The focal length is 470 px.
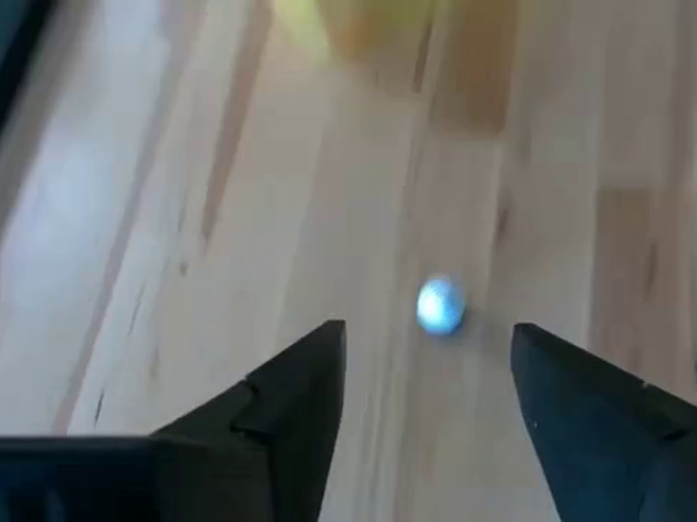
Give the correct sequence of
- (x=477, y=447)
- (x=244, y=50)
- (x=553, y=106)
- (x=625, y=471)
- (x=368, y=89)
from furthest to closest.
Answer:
(x=244, y=50) > (x=368, y=89) > (x=553, y=106) > (x=477, y=447) > (x=625, y=471)

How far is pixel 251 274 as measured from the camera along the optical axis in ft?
0.757

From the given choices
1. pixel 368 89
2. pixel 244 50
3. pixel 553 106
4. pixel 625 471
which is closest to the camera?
pixel 625 471

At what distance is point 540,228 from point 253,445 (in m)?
0.185

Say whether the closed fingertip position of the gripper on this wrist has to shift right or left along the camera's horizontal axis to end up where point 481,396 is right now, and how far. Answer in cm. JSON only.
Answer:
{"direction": "right", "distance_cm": 3.5}

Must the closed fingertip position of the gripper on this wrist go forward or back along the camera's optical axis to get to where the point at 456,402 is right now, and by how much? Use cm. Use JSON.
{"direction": "forward", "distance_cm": 8.6}

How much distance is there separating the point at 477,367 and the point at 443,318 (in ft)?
0.140

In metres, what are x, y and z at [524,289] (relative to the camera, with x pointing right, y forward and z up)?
(0.078, 0.201, -0.013)

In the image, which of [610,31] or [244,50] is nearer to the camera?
[610,31]

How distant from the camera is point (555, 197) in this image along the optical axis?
0.210 metres

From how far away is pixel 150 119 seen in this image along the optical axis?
0.271 metres

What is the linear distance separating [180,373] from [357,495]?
0.098 m

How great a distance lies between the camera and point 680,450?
52mm

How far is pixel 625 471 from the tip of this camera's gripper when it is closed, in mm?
50

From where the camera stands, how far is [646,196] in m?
0.201

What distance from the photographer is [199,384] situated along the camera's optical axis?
220 mm

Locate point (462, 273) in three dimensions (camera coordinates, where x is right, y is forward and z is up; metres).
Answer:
(0.052, 0.209, -0.006)

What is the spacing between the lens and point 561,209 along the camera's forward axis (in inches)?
8.17

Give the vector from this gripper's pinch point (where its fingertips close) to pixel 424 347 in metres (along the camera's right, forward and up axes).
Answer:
(0.012, 0.096, -0.018)

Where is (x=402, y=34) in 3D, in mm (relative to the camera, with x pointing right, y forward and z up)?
(30, 253, 123)

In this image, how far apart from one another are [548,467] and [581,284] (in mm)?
131

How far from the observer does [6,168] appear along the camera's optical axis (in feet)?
0.923

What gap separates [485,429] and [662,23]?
0.220 meters

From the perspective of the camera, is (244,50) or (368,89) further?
(244,50)

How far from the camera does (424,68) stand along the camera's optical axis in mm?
244

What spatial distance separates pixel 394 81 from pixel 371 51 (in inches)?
0.94

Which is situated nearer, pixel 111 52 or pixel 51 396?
pixel 51 396
